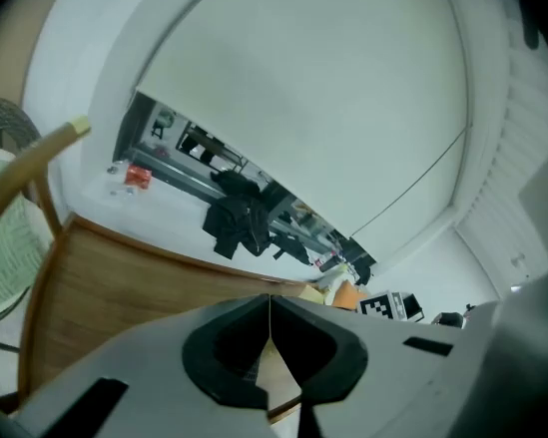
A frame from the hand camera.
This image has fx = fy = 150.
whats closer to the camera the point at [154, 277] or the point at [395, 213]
the point at [154, 277]
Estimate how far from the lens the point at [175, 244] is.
around 536 millimeters
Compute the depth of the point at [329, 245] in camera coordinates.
around 1912 millimeters
